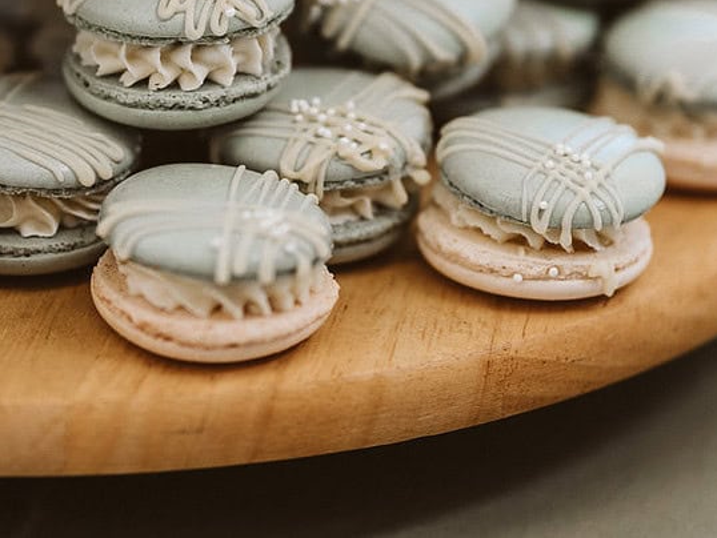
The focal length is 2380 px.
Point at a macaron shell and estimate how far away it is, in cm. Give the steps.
Location: (204, 330)
Edges: (96, 309), (316, 330)
Apparent size = sqrt((316 - 96)**2 + (330 - 309)**2) = 221 px
True size ~ 4.1 cm
Distance = focal length * true size / apparent size = 2380 * 4.1 / 221 = 44.2 cm
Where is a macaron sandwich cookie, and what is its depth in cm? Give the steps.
Location: (541, 204)
Edges: (421, 211), (663, 192)
Apparent size = sqrt((663 - 421)**2 + (211 - 192)**2) = 243 px
True size ~ 4.8 cm
Distance = focal length * true size / apparent size = 2380 * 4.8 / 243 = 47.0 cm
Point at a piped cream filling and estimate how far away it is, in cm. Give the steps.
Location: (221, 293)
Edges: (125, 288), (317, 289)
Apparent size = sqrt((317 - 125)**2 + (289 - 288)**2) = 192 px
True size ~ 3.6 cm
Distance = focal length * true size / apparent size = 2380 * 3.6 / 192 = 44.6 cm
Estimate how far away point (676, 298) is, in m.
0.472
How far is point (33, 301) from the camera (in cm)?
46.7
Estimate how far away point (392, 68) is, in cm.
50.7
